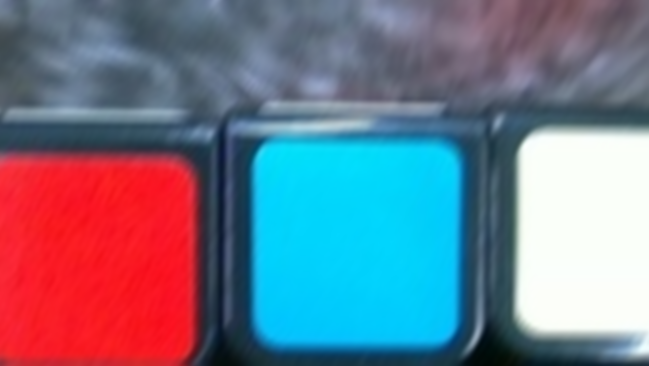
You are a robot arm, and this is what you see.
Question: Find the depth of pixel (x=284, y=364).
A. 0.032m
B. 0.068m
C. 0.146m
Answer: B

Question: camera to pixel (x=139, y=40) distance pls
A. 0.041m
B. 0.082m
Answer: B

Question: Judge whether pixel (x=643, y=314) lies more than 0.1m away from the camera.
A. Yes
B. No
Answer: B

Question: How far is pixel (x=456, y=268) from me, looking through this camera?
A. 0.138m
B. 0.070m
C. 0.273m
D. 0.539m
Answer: B

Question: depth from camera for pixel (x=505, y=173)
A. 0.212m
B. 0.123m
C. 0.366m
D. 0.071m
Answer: D

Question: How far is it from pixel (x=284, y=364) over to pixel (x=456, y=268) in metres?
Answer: 0.016m

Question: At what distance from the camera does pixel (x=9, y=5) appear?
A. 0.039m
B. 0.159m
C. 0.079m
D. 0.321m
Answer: C

